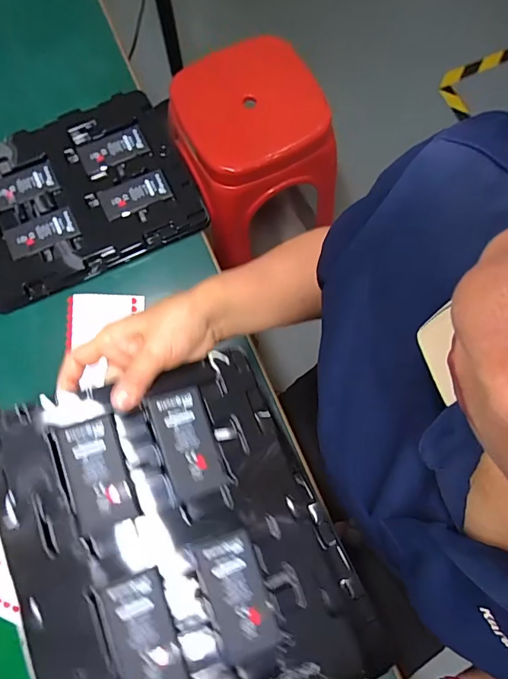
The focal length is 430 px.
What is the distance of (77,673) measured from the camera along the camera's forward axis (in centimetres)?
28.5

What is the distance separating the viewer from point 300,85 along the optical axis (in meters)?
0.933

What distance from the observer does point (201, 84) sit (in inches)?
36.24

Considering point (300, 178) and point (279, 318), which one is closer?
point (279, 318)

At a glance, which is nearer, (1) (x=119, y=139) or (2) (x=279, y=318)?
(2) (x=279, y=318)

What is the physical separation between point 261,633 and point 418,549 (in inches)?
5.27

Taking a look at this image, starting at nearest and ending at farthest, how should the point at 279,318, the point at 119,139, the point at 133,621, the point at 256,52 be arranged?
the point at 133,621 → the point at 279,318 → the point at 119,139 → the point at 256,52

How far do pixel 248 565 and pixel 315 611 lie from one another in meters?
0.060

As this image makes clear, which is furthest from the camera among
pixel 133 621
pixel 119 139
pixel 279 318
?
pixel 119 139

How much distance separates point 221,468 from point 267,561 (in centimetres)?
8.1

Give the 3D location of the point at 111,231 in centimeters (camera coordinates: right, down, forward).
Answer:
(-17.5, -12.9, 54.7)

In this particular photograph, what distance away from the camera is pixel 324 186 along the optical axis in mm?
1009

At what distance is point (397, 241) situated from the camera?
25.6 centimetres

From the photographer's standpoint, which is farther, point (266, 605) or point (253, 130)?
point (253, 130)

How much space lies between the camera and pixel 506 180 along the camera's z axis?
0.219 m

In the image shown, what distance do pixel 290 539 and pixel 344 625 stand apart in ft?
0.244

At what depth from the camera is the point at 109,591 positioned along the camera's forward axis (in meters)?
0.301

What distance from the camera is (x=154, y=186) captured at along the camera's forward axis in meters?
0.562

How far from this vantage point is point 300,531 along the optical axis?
33.1cm

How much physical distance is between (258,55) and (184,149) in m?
0.227

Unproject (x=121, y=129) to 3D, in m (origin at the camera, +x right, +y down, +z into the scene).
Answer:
(-0.170, -0.266, 0.586)

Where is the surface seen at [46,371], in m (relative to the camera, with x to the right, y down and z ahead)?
(-0.250, 0.041, 0.522)

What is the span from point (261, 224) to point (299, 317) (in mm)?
953
